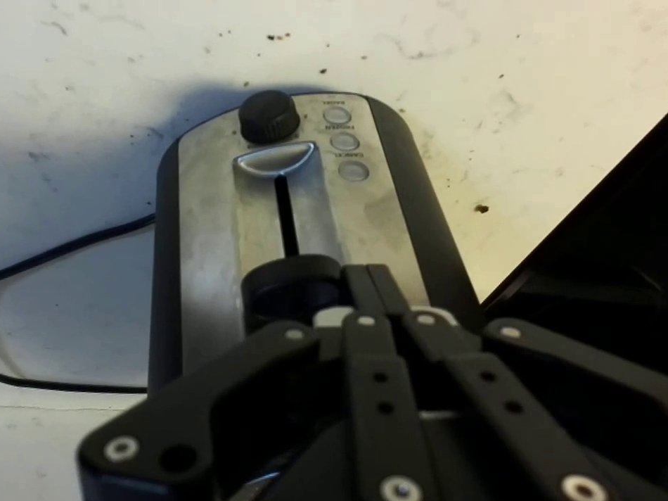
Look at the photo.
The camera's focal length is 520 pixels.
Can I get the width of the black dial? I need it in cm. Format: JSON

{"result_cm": 2.7}

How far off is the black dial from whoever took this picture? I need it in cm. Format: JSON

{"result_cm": 23.5}

